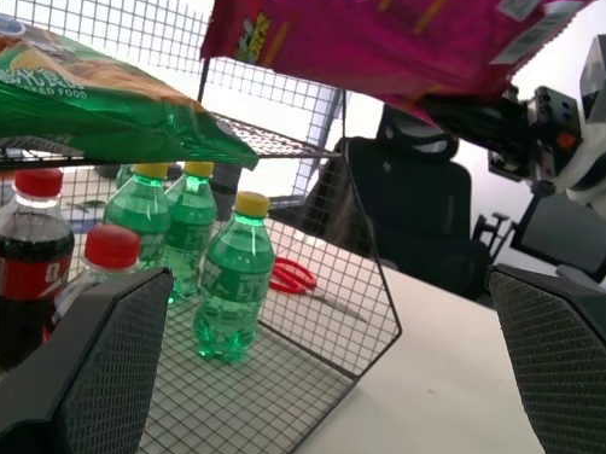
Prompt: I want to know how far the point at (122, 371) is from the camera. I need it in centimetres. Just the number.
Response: 7.4

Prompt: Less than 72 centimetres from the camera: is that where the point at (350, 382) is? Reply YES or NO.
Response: YES

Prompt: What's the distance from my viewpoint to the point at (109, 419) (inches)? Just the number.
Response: 2.7

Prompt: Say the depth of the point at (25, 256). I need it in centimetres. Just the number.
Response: 31.3

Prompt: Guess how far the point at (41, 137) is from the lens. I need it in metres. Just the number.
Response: 0.163

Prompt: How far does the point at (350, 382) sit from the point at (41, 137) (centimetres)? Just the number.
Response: 38.1

